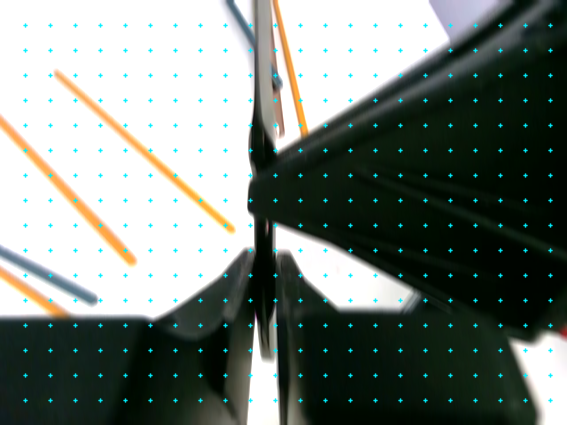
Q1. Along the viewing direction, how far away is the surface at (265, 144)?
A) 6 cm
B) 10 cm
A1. B) 10 cm

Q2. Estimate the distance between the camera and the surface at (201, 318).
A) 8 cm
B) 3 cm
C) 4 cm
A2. A) 8 cm

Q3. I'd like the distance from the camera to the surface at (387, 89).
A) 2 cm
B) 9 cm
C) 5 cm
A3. B) 9 cm

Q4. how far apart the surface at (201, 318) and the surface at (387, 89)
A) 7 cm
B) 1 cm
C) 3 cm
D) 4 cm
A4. A) 7 cm

